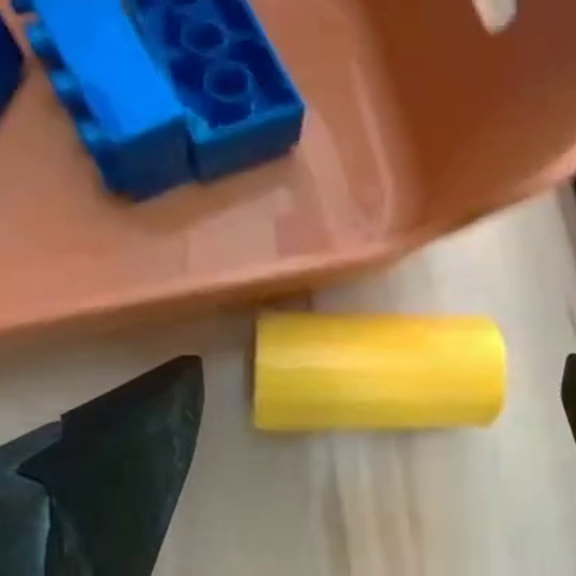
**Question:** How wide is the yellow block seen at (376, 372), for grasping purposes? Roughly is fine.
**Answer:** Best guess: 3 cm.

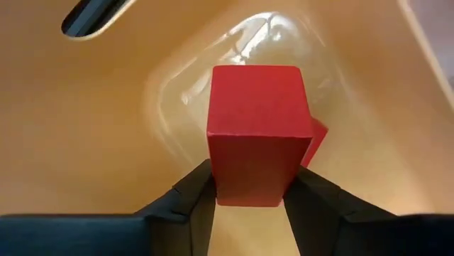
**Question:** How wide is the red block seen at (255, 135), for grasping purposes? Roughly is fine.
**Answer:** Best guess: 3 cm.

